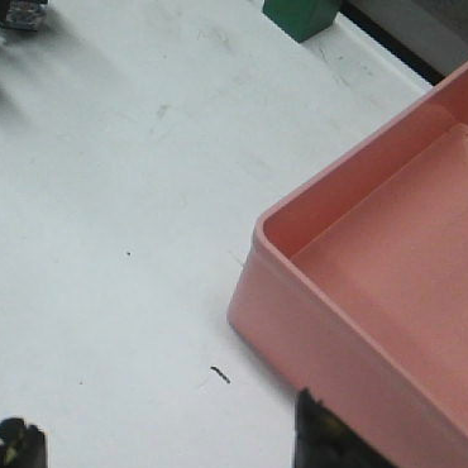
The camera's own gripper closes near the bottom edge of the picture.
What is the Euclidean distance from the gripper fingertips to the pink bin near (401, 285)? A rough figure will do.
36 cm

